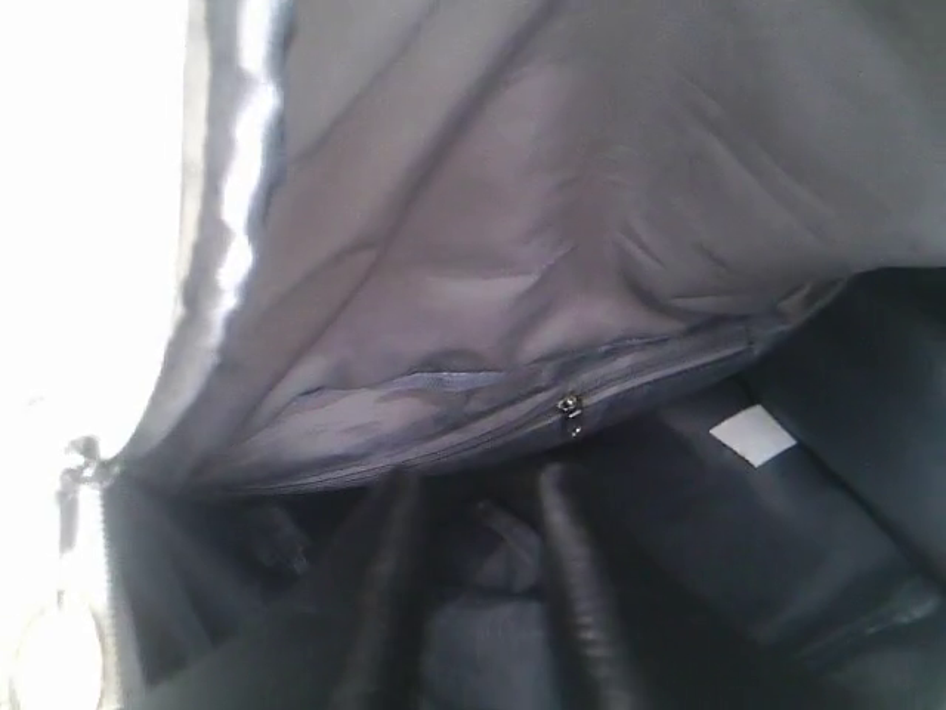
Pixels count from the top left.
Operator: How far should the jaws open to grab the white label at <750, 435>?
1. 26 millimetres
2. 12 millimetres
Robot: 1.
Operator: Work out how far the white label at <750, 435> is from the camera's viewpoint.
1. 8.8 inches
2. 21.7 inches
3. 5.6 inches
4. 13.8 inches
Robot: 4.
